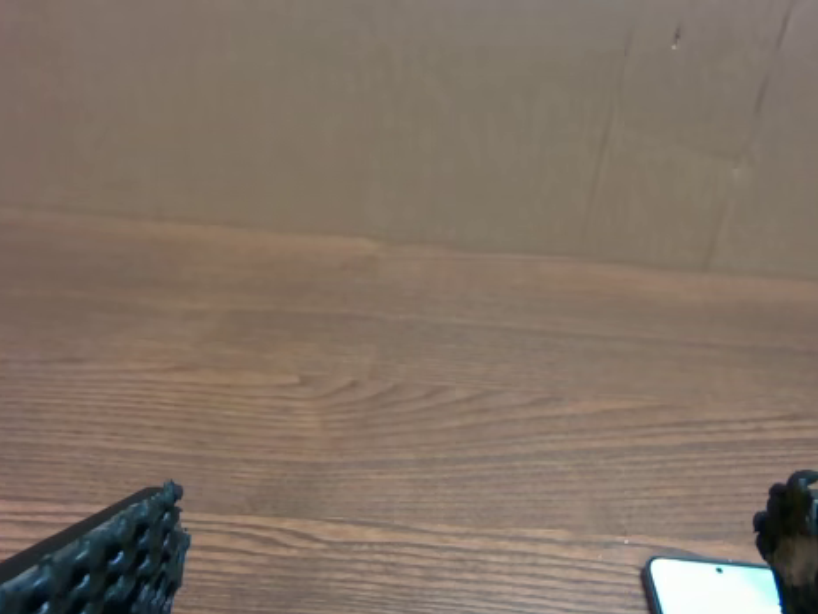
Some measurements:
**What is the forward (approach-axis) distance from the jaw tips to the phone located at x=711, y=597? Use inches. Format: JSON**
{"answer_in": 4.6}

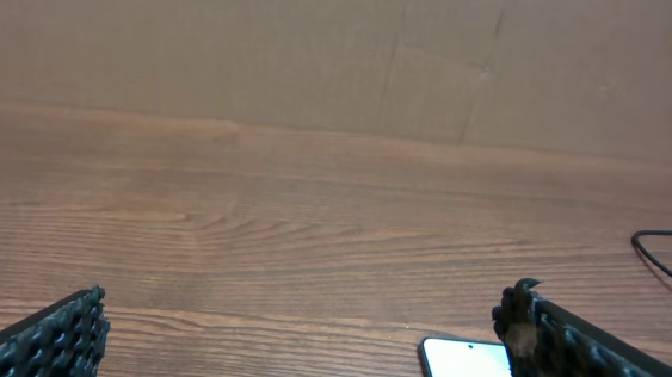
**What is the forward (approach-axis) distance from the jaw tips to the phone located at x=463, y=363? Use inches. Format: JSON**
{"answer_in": 4.6}

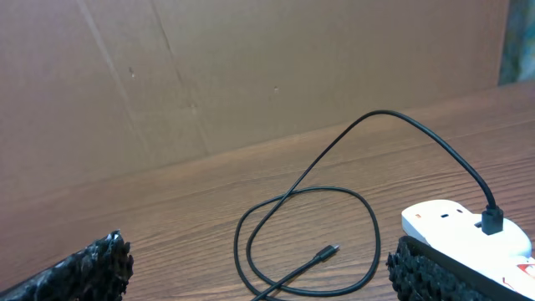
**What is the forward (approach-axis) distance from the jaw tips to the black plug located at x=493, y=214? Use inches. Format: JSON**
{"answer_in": 3.8}

